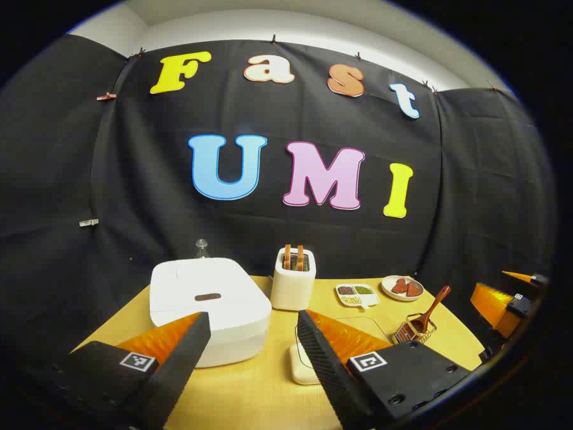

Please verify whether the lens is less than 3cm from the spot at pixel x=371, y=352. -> No.
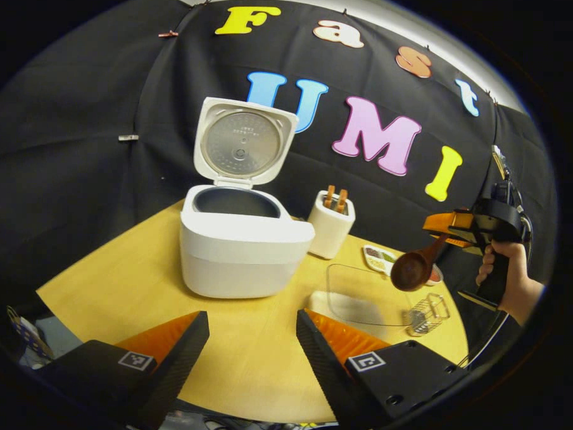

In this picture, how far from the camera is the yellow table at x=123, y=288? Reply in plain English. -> I'd say 28.3cm.
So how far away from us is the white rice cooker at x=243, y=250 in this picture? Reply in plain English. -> 28.3cm or so.
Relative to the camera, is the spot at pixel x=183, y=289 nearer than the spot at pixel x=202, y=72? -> Yes.
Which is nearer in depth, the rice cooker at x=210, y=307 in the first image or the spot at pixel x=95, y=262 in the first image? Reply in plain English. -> The rice cooker at x=210, y=307 in the first image.
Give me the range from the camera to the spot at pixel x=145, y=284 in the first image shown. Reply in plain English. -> Around 78.5cm.
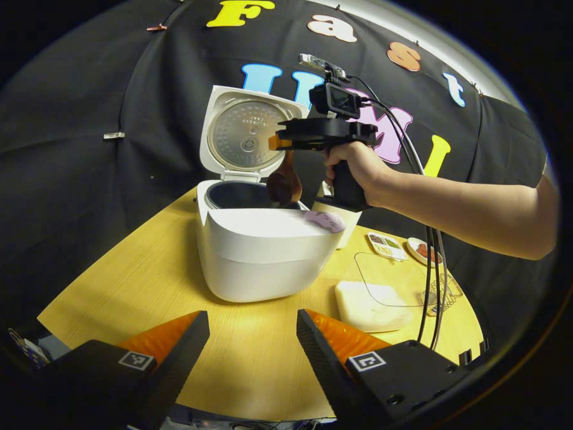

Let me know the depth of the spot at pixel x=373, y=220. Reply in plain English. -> Roughly 92.7cm from the viewpoint.
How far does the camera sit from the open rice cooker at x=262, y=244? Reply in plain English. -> That's 24.7cm.
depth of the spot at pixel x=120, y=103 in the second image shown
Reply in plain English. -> Around 50.0cm.
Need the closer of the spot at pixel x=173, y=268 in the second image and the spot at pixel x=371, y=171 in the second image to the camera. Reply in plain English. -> The spot at pixel x=173, y=268 in the second image, I think.
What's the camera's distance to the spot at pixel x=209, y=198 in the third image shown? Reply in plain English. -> The spot at pixel x=209, y=198 in the third image shown sits about 36.2cm away.
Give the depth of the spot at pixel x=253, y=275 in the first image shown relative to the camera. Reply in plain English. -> The camera is 86.6cm from the spot at pixel x=253, y=275 in the first image shown.
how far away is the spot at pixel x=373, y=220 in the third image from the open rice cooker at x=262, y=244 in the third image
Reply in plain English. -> Around 81.8cm.
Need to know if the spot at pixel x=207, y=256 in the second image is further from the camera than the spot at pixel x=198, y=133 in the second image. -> No.
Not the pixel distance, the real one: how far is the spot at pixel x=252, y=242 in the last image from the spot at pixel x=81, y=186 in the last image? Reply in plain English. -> I get 76.2cm.
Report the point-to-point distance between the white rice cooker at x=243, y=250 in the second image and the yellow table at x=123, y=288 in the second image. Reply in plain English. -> That's roughly 28.3cm.
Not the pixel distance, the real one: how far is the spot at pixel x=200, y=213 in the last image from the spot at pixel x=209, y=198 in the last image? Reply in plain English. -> About 5.3cm, straight-line.
